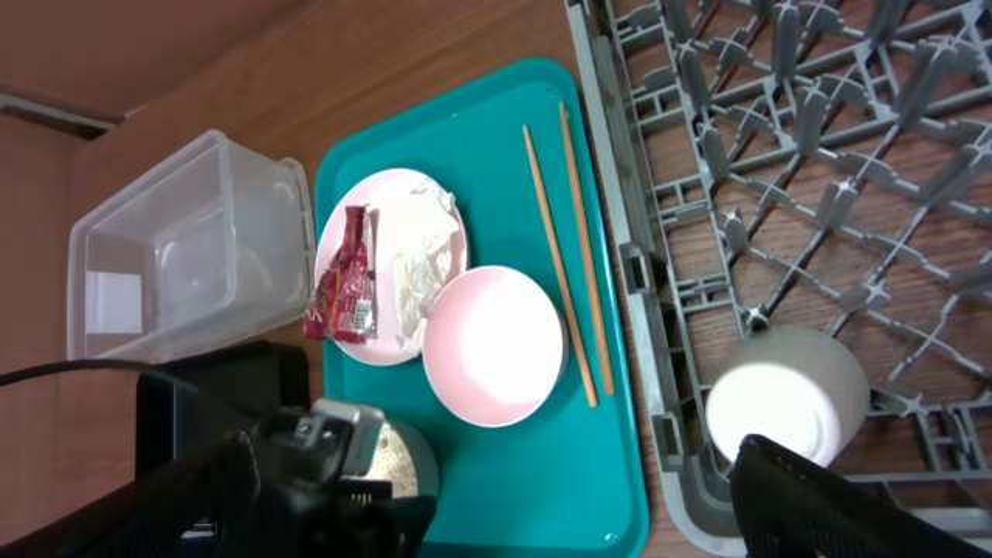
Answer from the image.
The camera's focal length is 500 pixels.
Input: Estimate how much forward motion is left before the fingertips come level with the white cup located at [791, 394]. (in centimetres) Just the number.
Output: 11.2
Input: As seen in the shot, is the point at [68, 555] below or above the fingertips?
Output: below
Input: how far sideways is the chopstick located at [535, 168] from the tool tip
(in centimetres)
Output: 3.4 to the right
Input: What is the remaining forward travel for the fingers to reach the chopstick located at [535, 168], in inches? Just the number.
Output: 13.8
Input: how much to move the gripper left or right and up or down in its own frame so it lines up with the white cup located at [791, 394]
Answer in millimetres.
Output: 135 to the right / 71 down
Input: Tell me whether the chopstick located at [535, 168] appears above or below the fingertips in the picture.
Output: above
